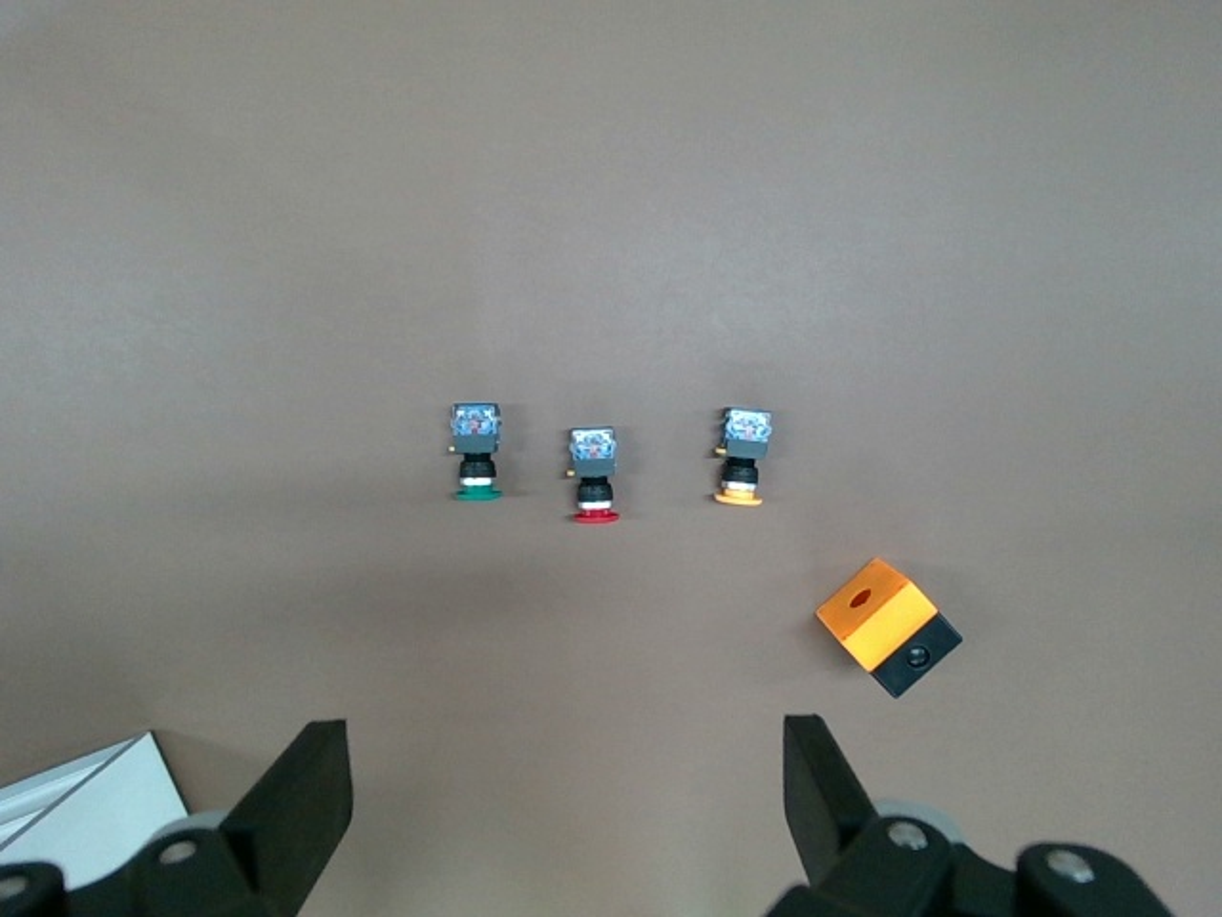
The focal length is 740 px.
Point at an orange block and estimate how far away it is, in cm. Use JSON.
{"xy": [881, 606], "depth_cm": 56.4}
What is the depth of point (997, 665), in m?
0.649
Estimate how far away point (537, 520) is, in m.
0.623
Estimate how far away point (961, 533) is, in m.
0.631
